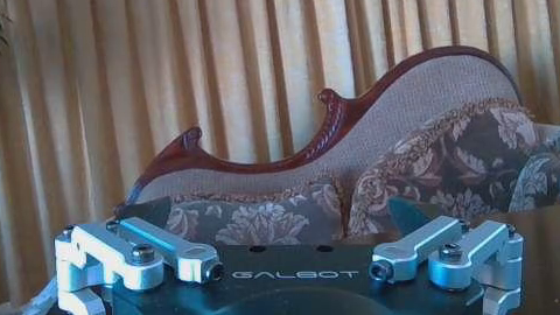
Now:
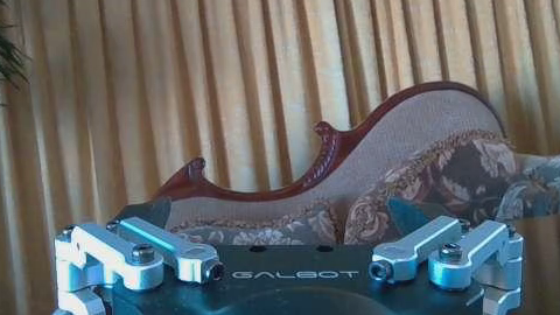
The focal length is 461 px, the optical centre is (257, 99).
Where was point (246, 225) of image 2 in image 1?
[246, 199]
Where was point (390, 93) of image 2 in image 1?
[398, 59]
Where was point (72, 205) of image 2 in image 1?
[63, 177]
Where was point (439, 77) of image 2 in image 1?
[449, 42]
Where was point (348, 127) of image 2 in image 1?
[353, 95]
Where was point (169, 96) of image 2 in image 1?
[163, 61]
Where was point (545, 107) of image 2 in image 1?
[559, 75]
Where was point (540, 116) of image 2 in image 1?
[554, 83]
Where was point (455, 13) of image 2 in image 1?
out of view
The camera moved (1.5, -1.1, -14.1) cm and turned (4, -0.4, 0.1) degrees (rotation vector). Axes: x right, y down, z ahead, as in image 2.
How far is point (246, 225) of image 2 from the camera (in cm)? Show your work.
Match in image 1: (246, 199)
Lens distortion: small
Without the rotation = (246, 199) rotated by (-4, 0.4, -0.1) degrees = (249, 233)
Shift in y = 233 - 225 = 8 px, too small to triangulate
Depth by eye ~ 175.5 cm
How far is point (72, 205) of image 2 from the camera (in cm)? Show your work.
Match in image 1: (63, 177)
Lens distortion: small
Without the rotation = (63, 177) rotated by (-4, 0.4, -0.1) degrees = (64, 211)
Shift in x = 64 - 72 = -8 px, too small to triangulate
Depth by eye ~ 246.3 cm
